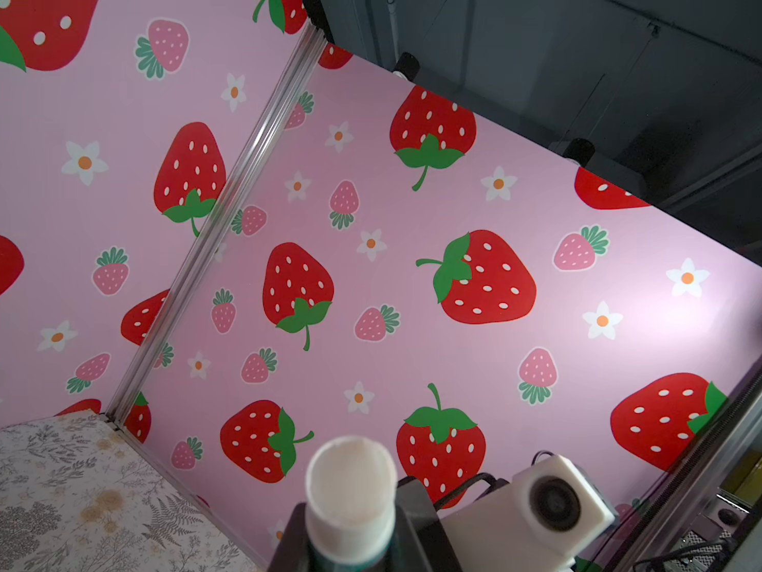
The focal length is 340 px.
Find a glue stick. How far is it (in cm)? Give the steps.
Location: (351, 477)
Edge pixels: (305, 526), (393, 526)
Apparent size = 393 - 305 = 88 px
Actual size ≈ 1.7 cm
Depth = focal length × actual size / apparent size = 340 × 1.7 / 88 = 6.6 cm
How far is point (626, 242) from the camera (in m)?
0.60
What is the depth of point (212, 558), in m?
0.63
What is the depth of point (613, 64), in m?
2.42
